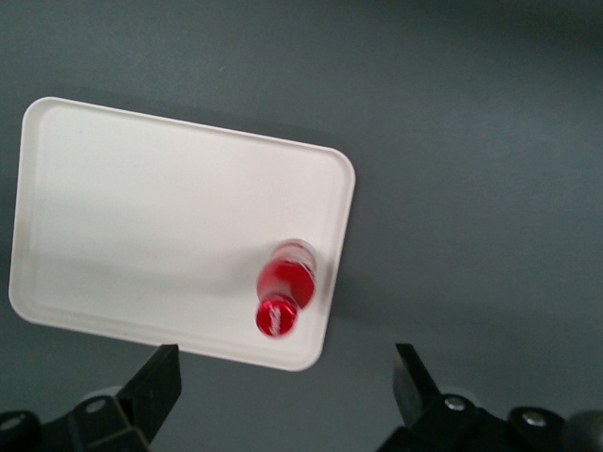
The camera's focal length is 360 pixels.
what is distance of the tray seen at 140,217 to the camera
~42.6 cm
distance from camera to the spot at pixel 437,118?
~41.0 cm
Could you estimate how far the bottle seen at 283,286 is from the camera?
~28.4 cm
